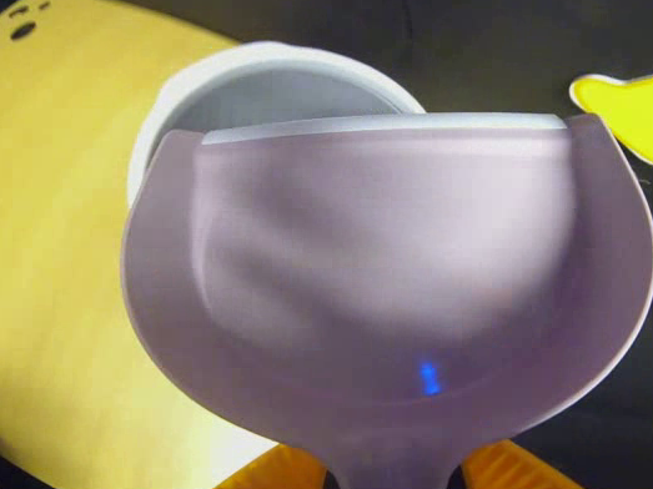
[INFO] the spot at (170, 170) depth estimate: 6.8in
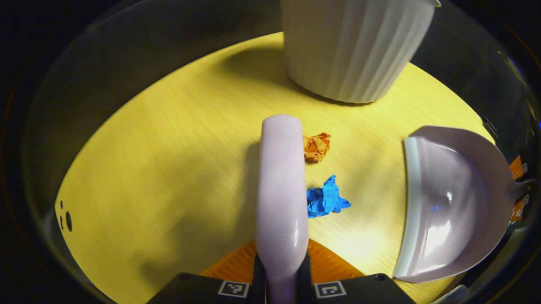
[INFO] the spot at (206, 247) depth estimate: 6.5in
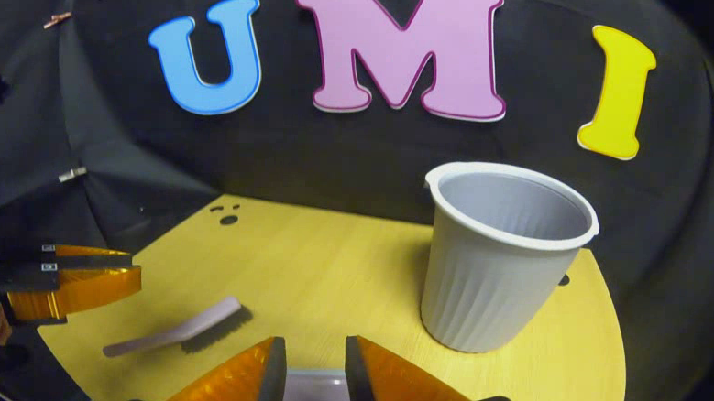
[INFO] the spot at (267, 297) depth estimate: 19.6in
